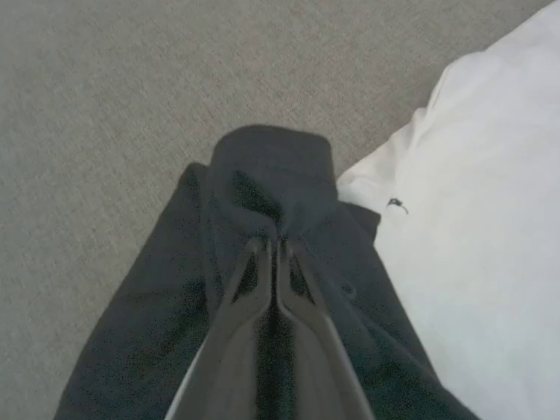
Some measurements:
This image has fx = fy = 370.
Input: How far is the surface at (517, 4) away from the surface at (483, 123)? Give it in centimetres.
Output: roughly 10.2 centimetres
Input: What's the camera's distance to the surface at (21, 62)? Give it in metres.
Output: roughly 0.206 metres
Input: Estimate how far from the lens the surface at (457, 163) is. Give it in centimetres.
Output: roughly 16.5 centimetres
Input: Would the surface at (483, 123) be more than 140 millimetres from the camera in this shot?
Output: yep
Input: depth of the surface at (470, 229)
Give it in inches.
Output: roughly 5.9 inches
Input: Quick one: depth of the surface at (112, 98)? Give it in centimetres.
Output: roughly 18.9 centimetres
